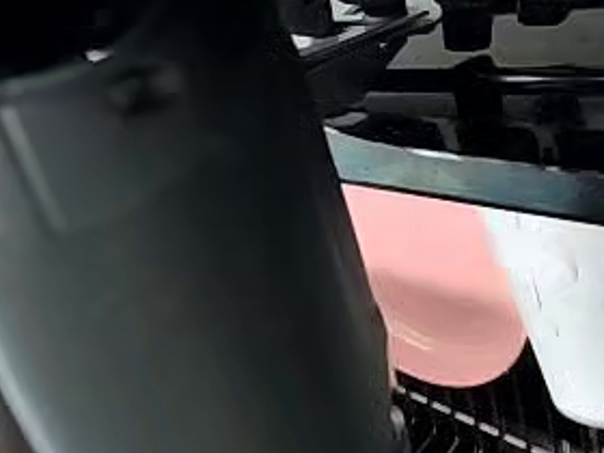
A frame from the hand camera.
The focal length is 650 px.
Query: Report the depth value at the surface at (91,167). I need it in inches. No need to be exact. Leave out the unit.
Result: 2
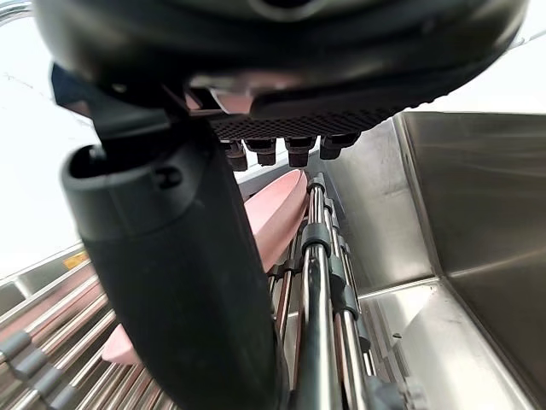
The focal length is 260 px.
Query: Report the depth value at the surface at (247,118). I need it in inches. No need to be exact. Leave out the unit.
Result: 3
